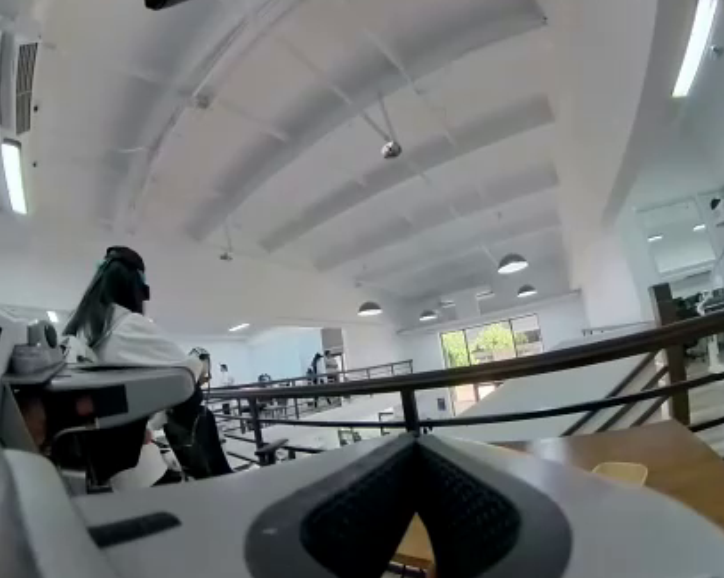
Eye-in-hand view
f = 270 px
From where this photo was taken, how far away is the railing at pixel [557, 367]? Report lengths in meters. 0.83
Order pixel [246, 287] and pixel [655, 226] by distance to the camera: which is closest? pixel [655, 226]
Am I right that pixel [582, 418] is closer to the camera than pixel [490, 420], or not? no
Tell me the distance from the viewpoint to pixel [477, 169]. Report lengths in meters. 3.97
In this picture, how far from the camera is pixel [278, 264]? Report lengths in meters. 6.42
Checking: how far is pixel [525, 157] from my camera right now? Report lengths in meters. 3.61
